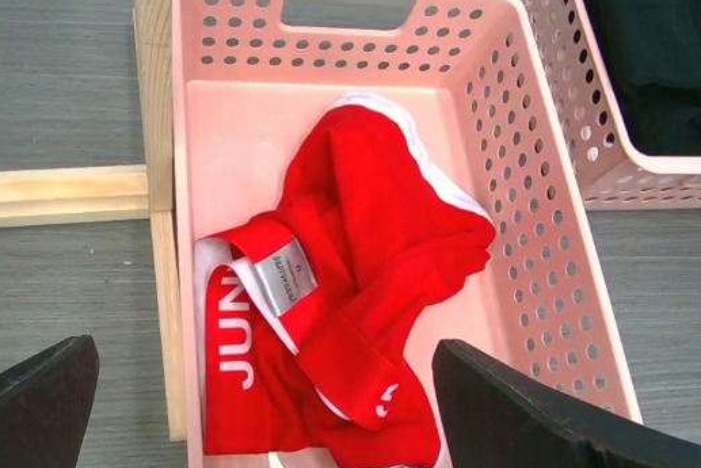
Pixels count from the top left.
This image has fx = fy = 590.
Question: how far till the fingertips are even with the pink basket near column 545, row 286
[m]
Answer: Around 0.126 m.

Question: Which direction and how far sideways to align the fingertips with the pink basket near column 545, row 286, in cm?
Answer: Right by 15.7 cm.

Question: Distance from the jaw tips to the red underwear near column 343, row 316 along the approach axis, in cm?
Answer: Around 9.6 cm.

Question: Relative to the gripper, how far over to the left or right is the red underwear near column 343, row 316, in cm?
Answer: Right by 4.0 cm.

